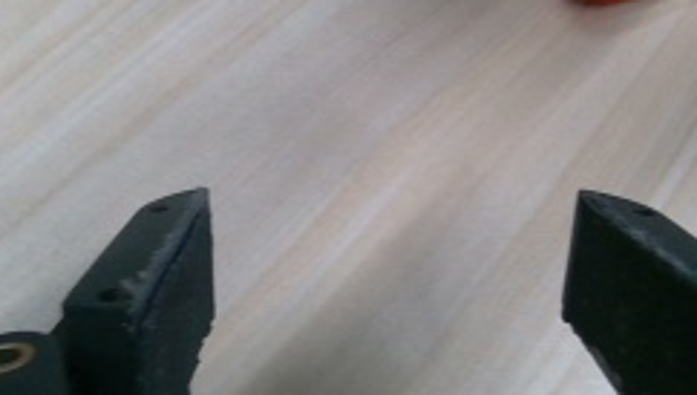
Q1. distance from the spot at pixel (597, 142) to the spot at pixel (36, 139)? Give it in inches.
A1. 5.6in.

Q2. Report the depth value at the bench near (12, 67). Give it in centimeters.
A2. 14.8cm.

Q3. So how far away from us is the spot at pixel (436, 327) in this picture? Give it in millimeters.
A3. 143mm.

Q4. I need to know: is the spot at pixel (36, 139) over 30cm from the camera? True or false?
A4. False.

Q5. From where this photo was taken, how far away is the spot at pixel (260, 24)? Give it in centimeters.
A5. 16.7cm.

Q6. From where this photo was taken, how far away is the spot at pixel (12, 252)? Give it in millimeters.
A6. 132mm.

